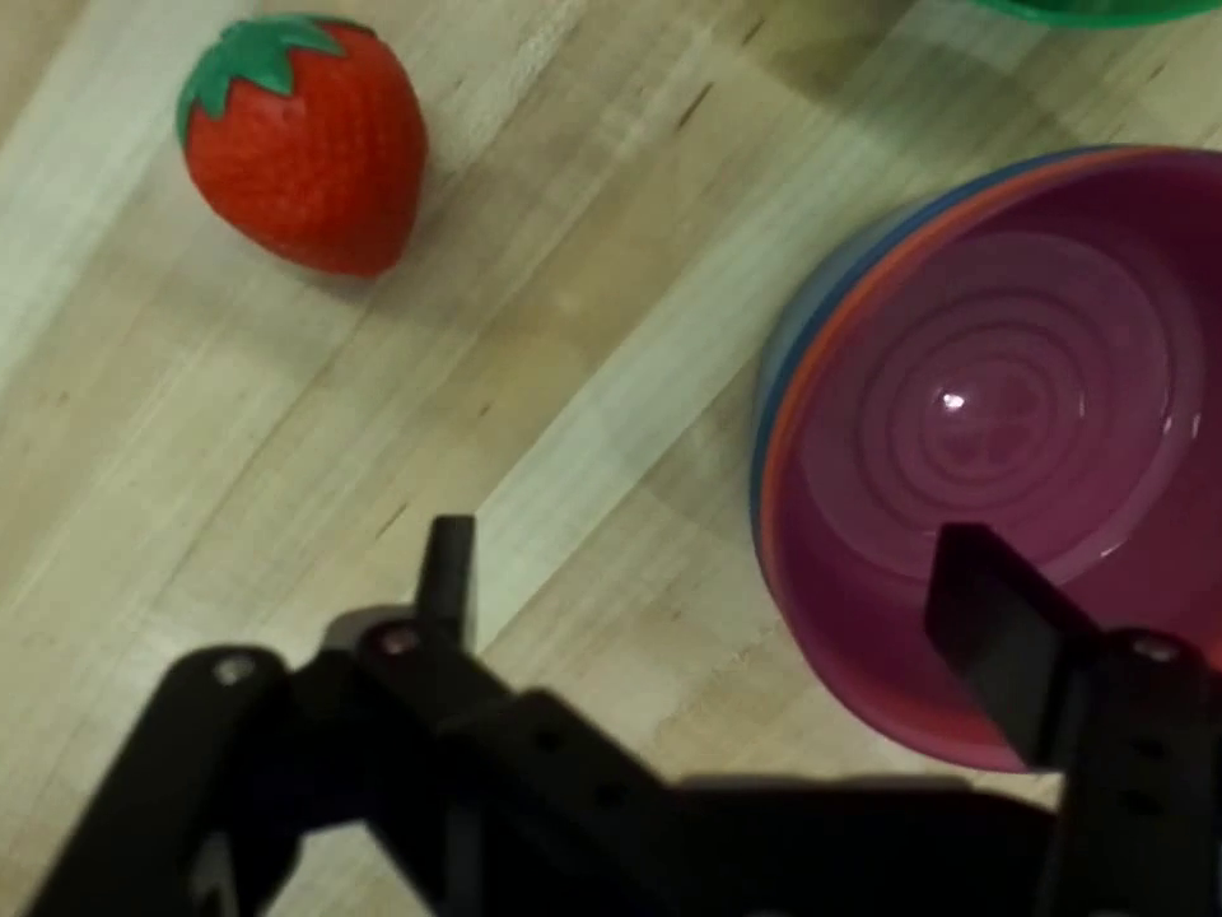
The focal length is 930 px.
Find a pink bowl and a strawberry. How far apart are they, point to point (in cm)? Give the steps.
Pink bowl: at (997, 368), depth ≈ 21.4 cm
Strawberry: at (315, 158), depth ≈ 16.3 cm
Gap across the image ≈ 14.7 cm
Depth gap = 21.4 - 16.3 = 5.1 cm
Total distance = sqrt(gap across the image^2 + depth gap^2) = sqrt(14.7^2 + 5.1^2) = 15.6 cm
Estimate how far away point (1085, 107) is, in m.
0.207
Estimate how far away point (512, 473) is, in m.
0.232
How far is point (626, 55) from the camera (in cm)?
19.8
